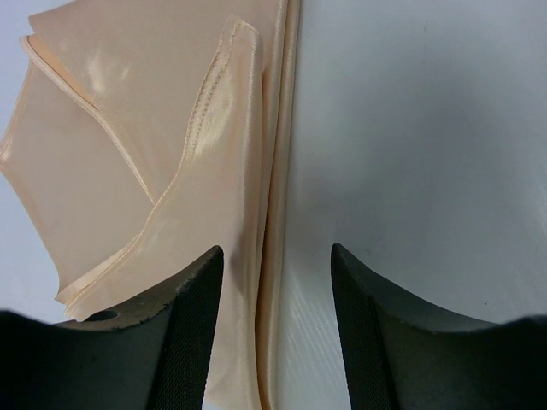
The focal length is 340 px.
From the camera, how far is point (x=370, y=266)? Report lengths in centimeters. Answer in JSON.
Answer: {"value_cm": 14.4}
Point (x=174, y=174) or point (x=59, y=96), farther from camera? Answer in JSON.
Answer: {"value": "point (x=59, y=96)"}
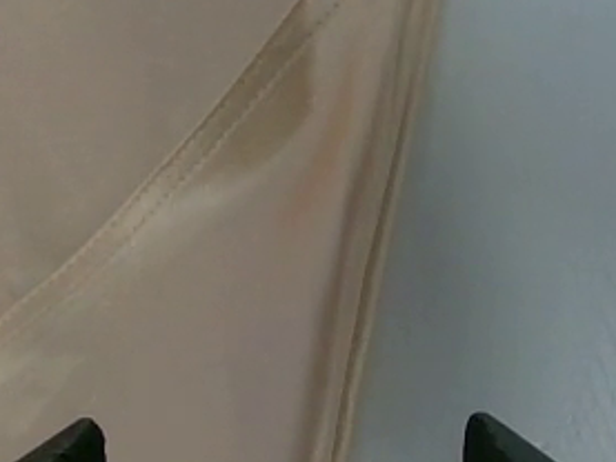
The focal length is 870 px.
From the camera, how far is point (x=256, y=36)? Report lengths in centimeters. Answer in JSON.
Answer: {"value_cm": 20.6}
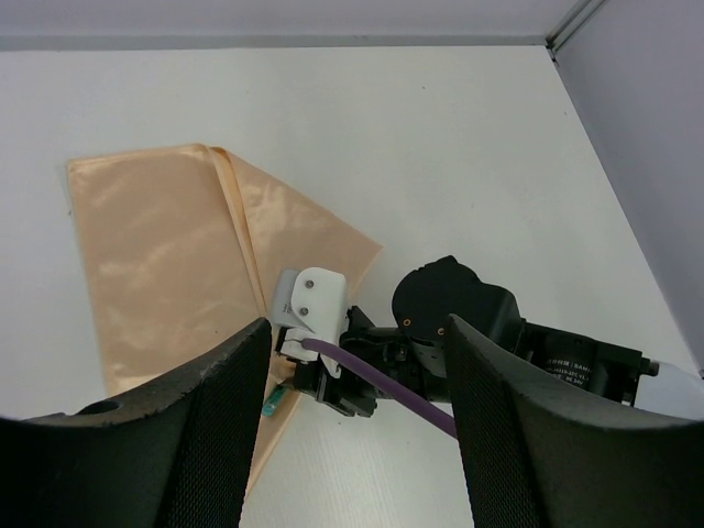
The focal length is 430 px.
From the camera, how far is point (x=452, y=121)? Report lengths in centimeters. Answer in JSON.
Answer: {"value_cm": 64.8}
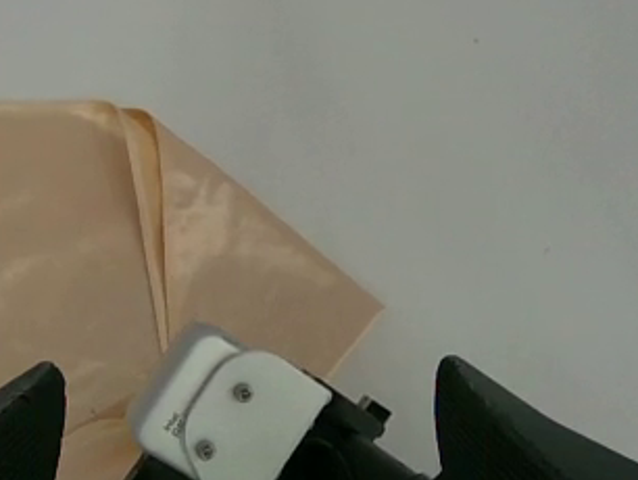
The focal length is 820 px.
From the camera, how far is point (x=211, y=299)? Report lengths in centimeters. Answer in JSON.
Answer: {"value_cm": 55.7}
